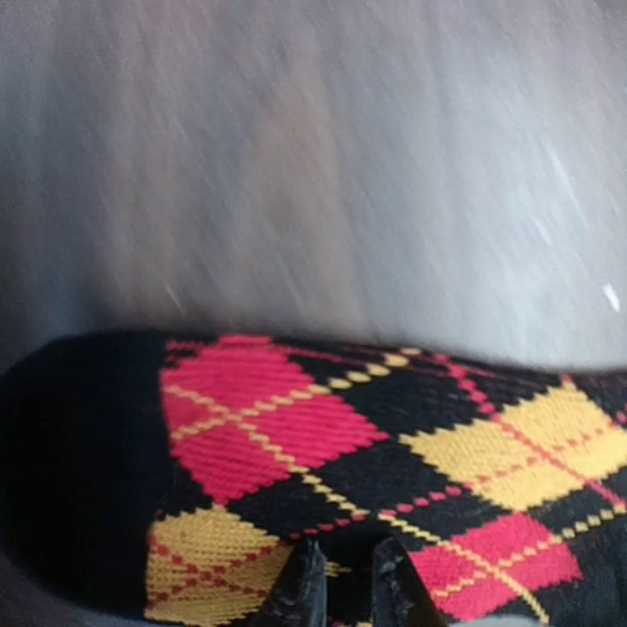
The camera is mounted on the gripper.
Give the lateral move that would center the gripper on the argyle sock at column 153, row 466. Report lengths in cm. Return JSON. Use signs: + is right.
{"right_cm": -4.0}
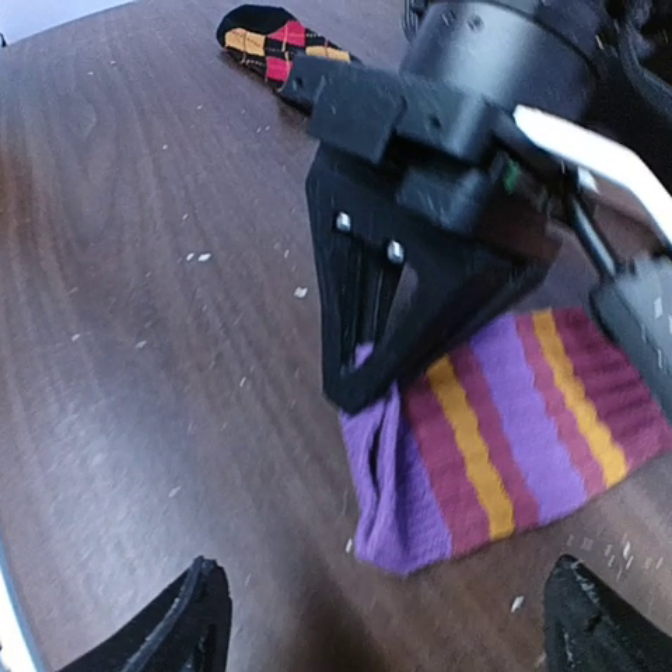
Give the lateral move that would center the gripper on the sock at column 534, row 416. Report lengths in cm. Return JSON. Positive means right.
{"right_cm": 5.8}
